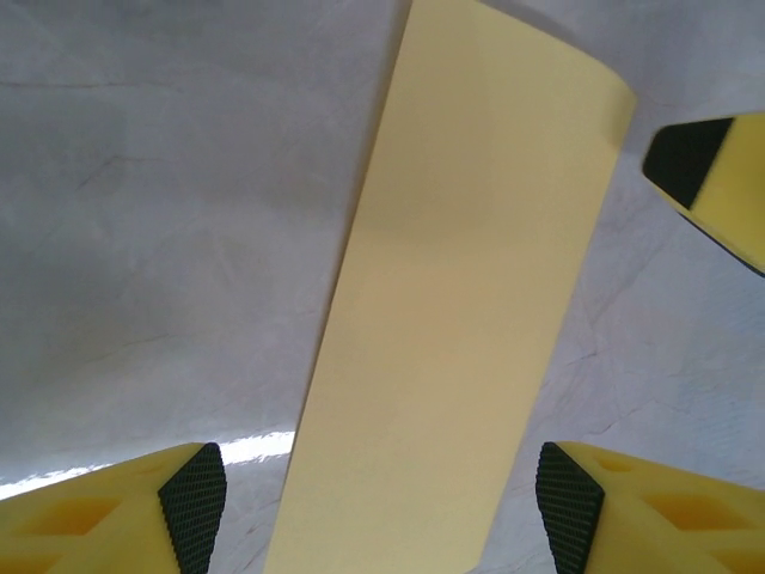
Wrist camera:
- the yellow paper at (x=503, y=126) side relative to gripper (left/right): Right
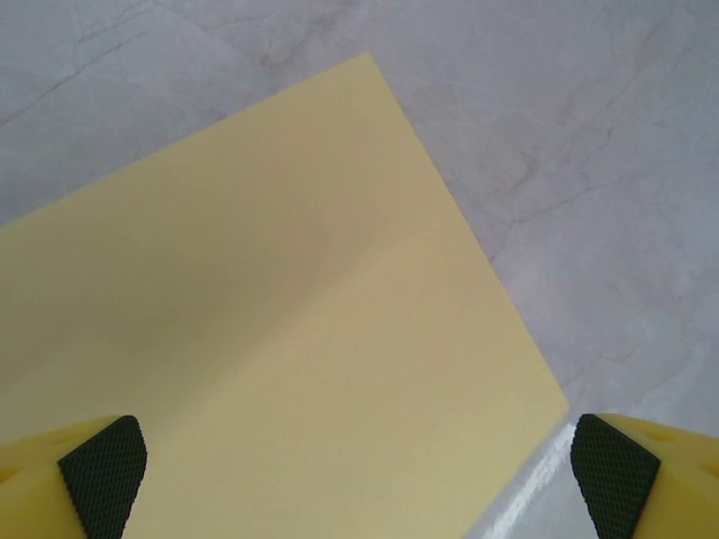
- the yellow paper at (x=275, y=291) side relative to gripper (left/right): Left
